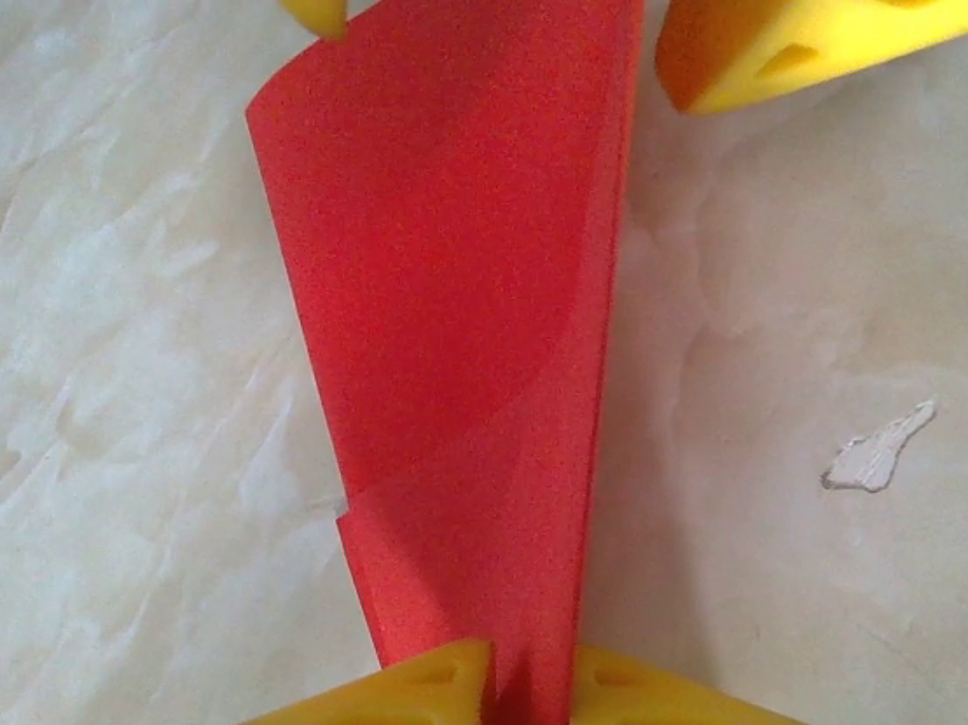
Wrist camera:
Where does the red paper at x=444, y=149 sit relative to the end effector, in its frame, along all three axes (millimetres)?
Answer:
16 millimetres left, 61 millimetres up, 76 millimetres forward
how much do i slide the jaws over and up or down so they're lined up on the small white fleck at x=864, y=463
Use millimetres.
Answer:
46 millimetres right, 27 millimetres up
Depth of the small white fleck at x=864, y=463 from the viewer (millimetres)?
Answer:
about 92 millimetres
